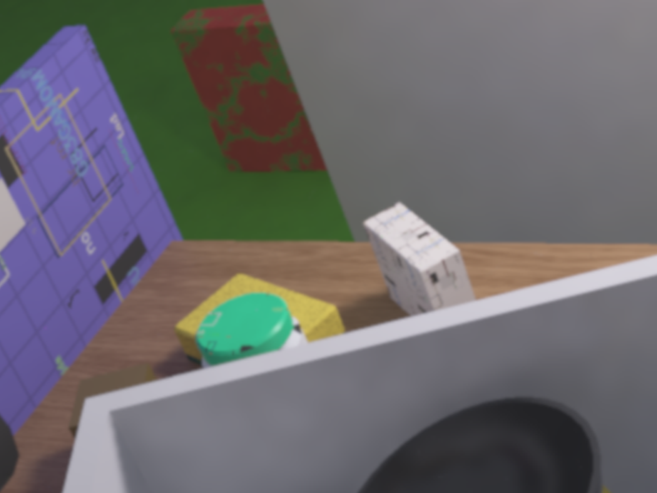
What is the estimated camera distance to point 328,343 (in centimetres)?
67.8

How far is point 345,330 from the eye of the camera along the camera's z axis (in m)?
1.069

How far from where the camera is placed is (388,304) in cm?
107.7

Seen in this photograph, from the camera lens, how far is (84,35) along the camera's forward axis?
3.791ft

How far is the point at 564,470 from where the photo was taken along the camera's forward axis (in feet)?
2.097

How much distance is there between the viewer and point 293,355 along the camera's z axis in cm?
67.9

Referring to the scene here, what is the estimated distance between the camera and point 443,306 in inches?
39.19
